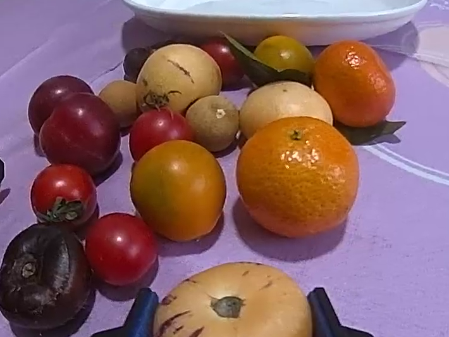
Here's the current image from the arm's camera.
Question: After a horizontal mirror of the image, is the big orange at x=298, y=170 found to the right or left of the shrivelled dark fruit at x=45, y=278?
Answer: left

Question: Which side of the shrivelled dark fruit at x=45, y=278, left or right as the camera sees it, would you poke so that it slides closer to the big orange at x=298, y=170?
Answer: left

